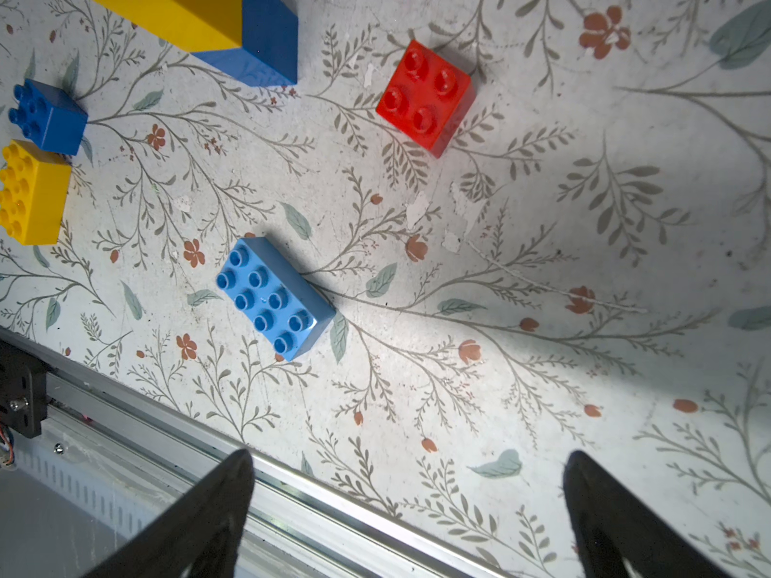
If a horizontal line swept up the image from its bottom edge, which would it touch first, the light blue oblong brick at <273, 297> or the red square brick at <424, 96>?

the light blue oblong brick

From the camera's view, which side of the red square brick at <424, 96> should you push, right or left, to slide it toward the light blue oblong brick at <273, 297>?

right

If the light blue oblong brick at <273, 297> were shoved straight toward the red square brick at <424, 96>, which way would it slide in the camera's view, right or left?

right

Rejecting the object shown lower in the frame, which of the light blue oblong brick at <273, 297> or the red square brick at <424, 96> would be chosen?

the red square brick

